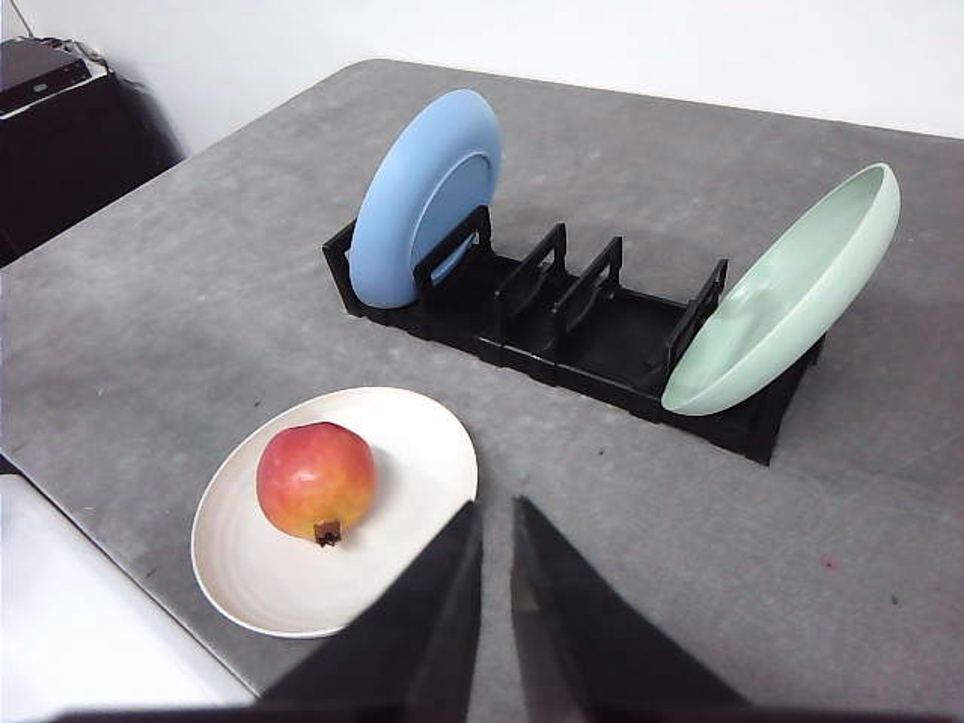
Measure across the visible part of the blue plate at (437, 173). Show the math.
True size ≈ 18.5 cm
Edges: (353, 288), (490, 107)
Apparent size = √((490 - 353)² + (288 - 107)²) = 227 px
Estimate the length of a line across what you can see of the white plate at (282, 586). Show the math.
True size ≈ 20.1 cm
Edges: (222, 612), (426, 398)
Apparent size = √((426 - 222)² + (612 - 398)²) = 296 px
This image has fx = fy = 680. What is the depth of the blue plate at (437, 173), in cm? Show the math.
Depth = focal length · true size / apparent size = 680 · 18.5 / 227 = 55.4 cm
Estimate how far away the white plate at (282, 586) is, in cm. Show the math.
Depth = focal length · true size / apparent size = 680 · 20.1 / 296 = 46.2 cm
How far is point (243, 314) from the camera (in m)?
0.682
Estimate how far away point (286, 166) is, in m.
0.898
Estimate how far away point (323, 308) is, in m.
0.671
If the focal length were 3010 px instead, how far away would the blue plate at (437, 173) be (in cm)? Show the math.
Depth = focal length · true size / apparent size = 3010 · 18.5 / 227 = 245.3 cm
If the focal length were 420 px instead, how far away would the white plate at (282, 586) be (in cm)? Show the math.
Depth = focal length · true size / apparent size = 420 · 20.1 / 296 = 28.5 cm
